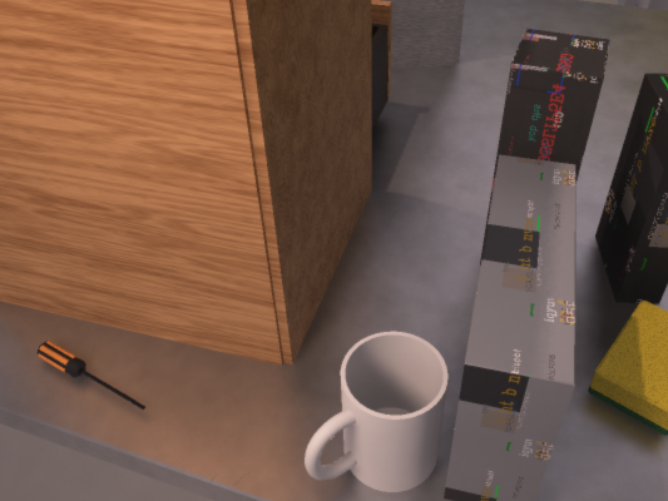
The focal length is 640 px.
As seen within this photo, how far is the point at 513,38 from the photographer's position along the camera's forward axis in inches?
39.37

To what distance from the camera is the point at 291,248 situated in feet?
1.580

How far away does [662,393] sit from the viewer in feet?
1.541

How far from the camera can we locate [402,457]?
1.389 ft

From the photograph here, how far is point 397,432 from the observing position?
0.403m

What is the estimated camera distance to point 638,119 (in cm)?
53.2

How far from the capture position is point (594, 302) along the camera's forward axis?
22.74 inches

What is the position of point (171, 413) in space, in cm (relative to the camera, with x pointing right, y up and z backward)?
(-12.7, -12.8, -51.1)

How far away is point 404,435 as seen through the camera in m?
0.405

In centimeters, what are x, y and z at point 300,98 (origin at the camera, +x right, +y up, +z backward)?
(-2.3, 10.5, -44.0)

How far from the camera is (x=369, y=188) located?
703 millimetres

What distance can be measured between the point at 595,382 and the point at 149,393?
1.163 ft

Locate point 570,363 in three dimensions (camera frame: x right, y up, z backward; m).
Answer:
(0.129, -0.061, -0.342)

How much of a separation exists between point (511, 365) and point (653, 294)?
294 millimetres
